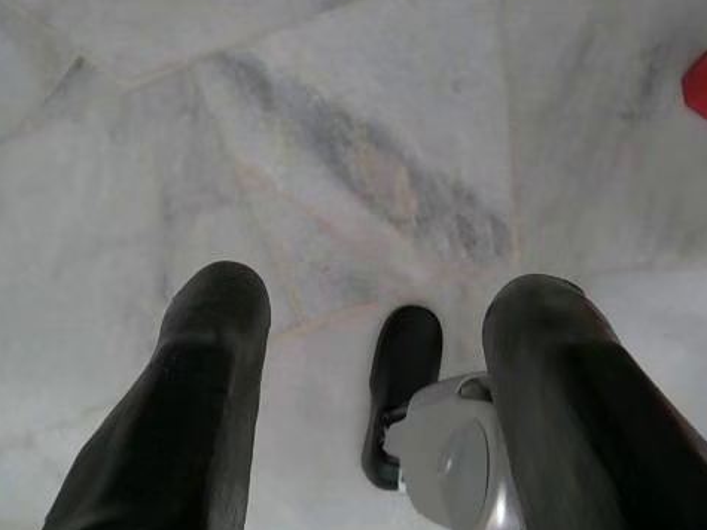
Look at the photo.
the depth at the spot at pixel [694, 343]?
Approximately 67.0 centimeters.
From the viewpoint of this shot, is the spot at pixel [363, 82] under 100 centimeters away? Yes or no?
Yes.
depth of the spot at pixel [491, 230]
Approximately 66.4 centimeters.
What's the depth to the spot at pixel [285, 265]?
Approximately 65.2 centimeters.
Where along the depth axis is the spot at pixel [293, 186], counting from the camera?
Approximately 65.8 centimeters.
